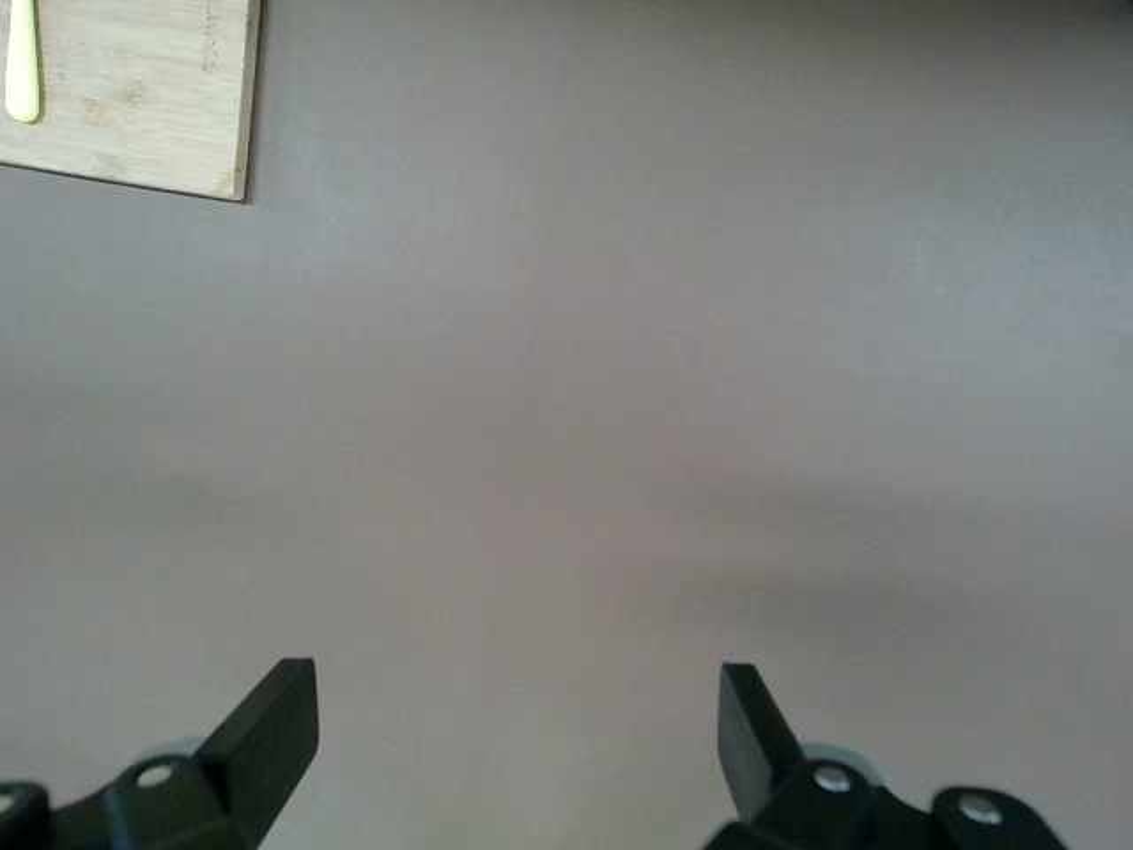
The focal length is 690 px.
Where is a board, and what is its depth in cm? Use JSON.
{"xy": [147, 78], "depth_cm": 51.0}
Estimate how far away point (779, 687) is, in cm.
59.7
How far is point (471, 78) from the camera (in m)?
0.518
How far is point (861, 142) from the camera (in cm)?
52.0
